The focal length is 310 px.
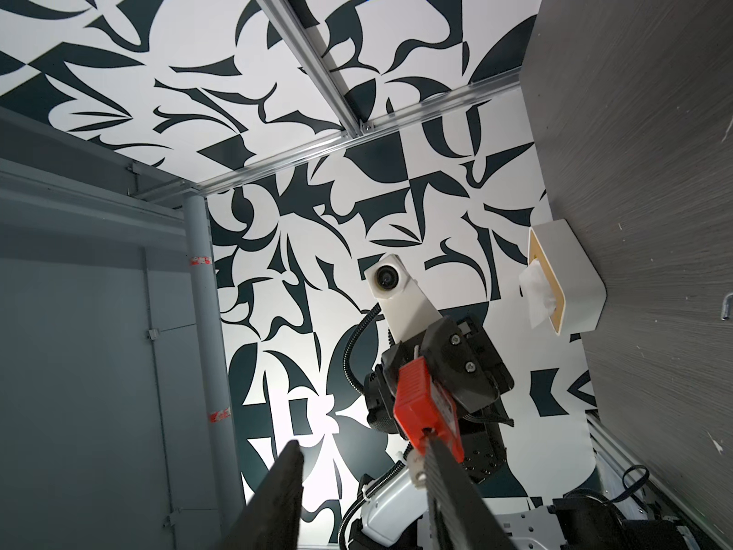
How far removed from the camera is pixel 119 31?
1.536 ft

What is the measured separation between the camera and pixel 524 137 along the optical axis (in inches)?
29.31

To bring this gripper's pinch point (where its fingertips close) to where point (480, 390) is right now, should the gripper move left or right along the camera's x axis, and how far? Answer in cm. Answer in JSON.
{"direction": "right", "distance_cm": 8.0}

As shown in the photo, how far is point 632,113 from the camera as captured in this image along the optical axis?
347mm

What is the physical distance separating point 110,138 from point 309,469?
90.4 cm

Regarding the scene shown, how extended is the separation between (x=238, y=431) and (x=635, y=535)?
899 millimetres

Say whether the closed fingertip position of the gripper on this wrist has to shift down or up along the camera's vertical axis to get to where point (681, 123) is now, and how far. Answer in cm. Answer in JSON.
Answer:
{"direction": "up", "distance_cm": 18.1}

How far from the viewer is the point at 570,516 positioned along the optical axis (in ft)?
1.327

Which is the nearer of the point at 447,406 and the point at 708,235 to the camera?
the point at 447,406

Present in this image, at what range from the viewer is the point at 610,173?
0.409 m

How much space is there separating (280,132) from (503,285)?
2.185 feet

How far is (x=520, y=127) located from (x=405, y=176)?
0.960 feet

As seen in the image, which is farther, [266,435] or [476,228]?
[266,435]

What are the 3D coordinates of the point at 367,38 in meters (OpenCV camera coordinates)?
(0.001, -0.410, 0.577)

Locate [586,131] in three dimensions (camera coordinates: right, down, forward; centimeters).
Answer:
(32.0, -19.4, 45.1)

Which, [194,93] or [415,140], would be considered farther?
[415,140]

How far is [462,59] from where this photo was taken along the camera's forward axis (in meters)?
0.673

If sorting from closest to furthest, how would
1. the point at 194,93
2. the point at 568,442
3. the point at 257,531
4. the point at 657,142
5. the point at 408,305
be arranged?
the point at 257,531 < the point at 408,305 < the point at 657,142 < the point at 194,93 < the point at 568,442

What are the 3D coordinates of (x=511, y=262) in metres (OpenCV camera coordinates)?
(0.347, -0.026, 0.740)

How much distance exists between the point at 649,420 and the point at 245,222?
99.0 cm

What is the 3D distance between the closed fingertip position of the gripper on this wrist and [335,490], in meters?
0.880

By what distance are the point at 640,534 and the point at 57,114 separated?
1124 mm

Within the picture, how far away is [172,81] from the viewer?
1.900 ft

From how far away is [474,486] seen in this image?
7.0 centimetres

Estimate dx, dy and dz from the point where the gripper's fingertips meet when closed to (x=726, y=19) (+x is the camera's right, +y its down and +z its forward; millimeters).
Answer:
(265, -226, 135)

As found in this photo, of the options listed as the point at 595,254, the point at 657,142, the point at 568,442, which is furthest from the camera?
the point at 568,442

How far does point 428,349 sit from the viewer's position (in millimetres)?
190
